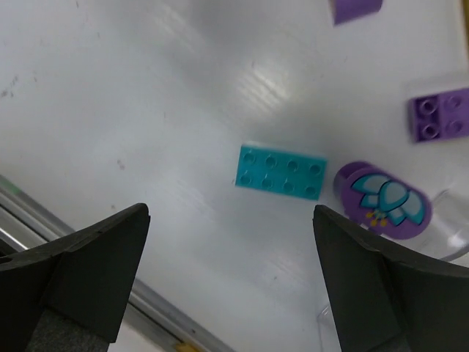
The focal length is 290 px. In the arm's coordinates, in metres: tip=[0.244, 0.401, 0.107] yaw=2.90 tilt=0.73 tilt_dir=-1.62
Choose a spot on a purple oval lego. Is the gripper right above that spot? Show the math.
Purple oval lego: at (385, 199)
Going straight down, the gripper lands at: (248, 185)
Offset right in the image ≈ 0.094 m
Offset up in the image ≈ -0.005 m
Image right, in the arm's axes = (cos(yaw), sin(yaw)) = (cos(2.90), sin(2.90)) = (-0.971, 0.239)
Image up, in the arm's axes = (-sin(yaw), cos(yaw)) = (-0.239, -0.971)
Move = offset right * image right + offset up * image up = 0.094 * (-0.971, 0.239) + (-0.005) * (-0.239, -0.971) = (-0.090, 0.027) m
New position = tip + move = (0.244, 0.401) + (-0.090, 0.027) = (0.154, 0.428) m
Length of the move = sqrt((-0.090)^2 + 0.027^2) = 0.094 m
Lined up (within 0.02 m)? 0.094 >= 0.02, so no
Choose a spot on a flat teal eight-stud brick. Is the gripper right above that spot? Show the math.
Flat teal eight-stud brick: at (281, 171)
Going straight down, the gripper lands at: (248, 185)
Offset right in the image ≈ 0.024 m
Offset up in the image ≈ 0.011 m
Image right, in the arm's axes = (cos(yaw), sin(yaw)) = (cos(2.90), sin(2.90)) = (-0.971, 0.239)
Image up, in the arm's axes = (-sin(yaw), cos(yaw)) = (-0.239, -0.971)
Move = offset right * image right + offset up * image up = 0.024 * (-0.971, 0.239) + 0.011 * (-0.239, -0.971) = (-0.026, -0.005) m
New position = tip + move = (0.244, 0.401) + (-0.026, -0.005) = (0.218, 0.396) m
Length of the move = sqrt((-0.026)^2 + (-0.005)^2) = 0.026 m
Lined up (within 0.02 m)? 0.026 >= 0.02, so no
